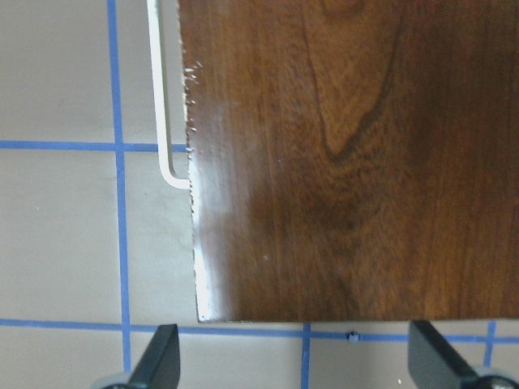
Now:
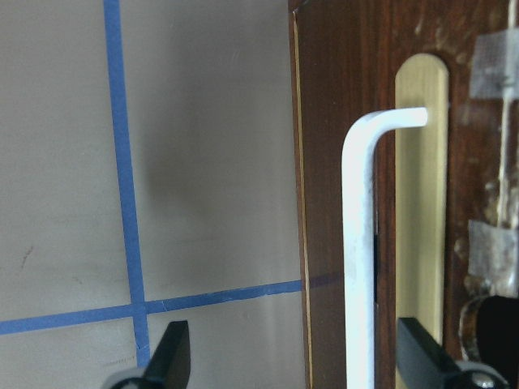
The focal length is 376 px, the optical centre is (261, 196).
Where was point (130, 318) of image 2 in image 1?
[114, 152]
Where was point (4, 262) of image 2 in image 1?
[49, 106]
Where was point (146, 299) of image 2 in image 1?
[123, 141]
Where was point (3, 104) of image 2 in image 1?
[54, 16]
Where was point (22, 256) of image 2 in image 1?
[58, 104]
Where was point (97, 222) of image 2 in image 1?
[98, 88]
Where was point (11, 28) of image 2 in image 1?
out of view
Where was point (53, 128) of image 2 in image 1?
[77, 30]
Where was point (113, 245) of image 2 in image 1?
[106, 104]
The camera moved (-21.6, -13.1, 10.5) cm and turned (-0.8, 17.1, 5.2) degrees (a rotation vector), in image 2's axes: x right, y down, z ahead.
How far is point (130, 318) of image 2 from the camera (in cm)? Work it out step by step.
Match in image 1: (114, 152)
Lens distortion: small
Corrected for the turn = (114, 152) rotated by (0.8, -17.1, -5.2) degrees = (-43, 160)
Disparity in x = -43 - 130 = -173 px
Pixels from centre = -43 - 261 = -304 px
Depth = (focal length * move right - pixels from centre * move ahead) / disparity = (376 * (-21.6) - (-304) * 10.5) / (-173) = (-8121.6 - (-3192)) / (-173) = -4929.6 / (-173) = 28.5 cm
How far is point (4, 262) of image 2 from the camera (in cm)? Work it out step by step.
Match in image 1: (49, 106)
Lens distortion: small
Corrected for the turn = (49, 106) rotated by (0.8, -17.1, -5.2) degrees = (-147, 106)
Disparity in y = 106 - 262 = -156 px
Pixels from centre = 106 - 196 = -90 px
Depth = (focal length * move down - pixels from centre * move ahead) / disparity = (376 * (-13.1) - (-90) * 10.5) / (-156) = (-4925.6 - (-945)) / (-156) = -3980.6 / (-156) = 25.5 cm
